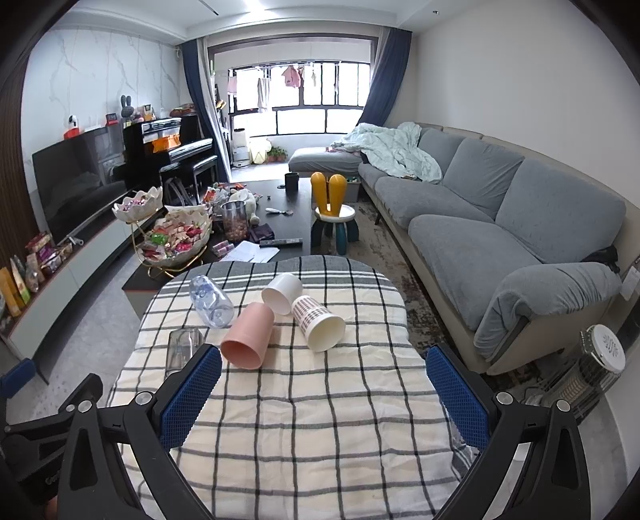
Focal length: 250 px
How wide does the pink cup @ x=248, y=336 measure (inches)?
~2.6in

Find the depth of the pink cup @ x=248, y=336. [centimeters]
~35.6cm

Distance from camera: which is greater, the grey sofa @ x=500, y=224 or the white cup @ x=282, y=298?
the grey sofa

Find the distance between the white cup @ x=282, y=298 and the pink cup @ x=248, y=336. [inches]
~4.5in

